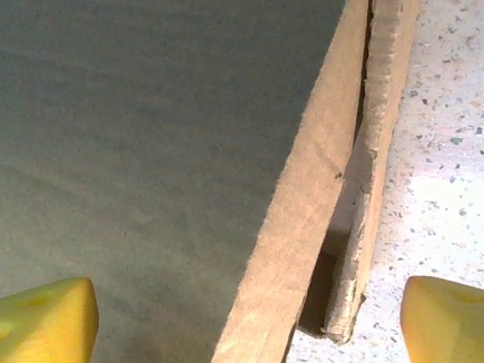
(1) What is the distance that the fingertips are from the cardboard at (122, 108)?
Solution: around 7 cm
